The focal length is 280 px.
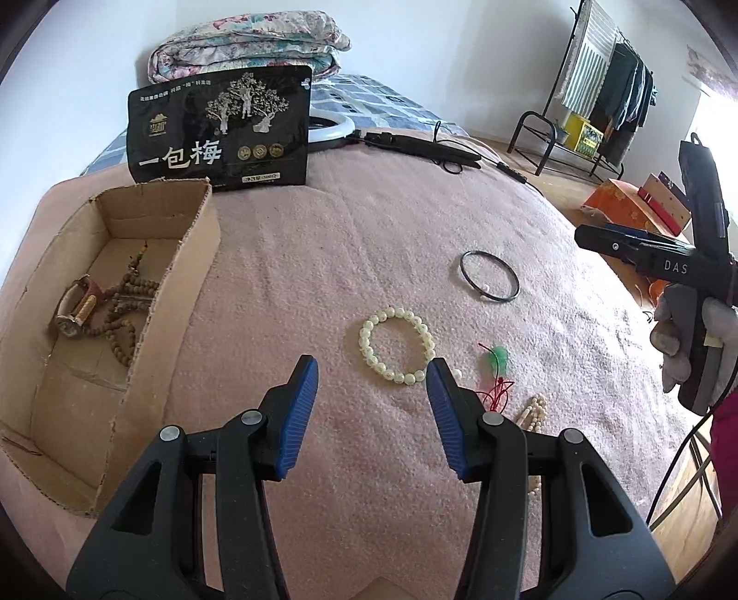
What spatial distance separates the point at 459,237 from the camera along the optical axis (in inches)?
12.09

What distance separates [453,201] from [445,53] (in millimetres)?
1599

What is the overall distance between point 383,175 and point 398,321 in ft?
0.799

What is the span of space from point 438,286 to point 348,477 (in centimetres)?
17.6

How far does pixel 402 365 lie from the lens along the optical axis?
0.197m

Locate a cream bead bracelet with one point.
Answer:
[396, 345]

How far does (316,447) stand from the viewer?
15.1cm

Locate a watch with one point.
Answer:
[76,311]

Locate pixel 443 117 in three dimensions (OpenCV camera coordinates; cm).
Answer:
(49.4, -116.0, 160.6)

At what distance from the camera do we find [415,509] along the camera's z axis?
133 mm

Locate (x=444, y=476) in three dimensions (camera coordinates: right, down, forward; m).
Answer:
(0.047, 0.117, 0.149)

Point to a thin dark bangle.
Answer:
(490, 275)

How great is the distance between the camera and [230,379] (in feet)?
0.548

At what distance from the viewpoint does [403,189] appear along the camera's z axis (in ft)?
1.186

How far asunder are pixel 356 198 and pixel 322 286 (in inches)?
5.71

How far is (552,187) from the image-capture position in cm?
145.8

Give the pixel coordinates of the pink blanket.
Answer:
(322, 258)

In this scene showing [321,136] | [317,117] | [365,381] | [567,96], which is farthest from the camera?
[567,96]

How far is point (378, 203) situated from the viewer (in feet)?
1.074

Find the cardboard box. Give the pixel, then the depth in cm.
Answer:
[152,323], 11.9 cm

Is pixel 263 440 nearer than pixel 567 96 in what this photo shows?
Yes

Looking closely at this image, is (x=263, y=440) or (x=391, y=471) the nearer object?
(x=263, y=440)
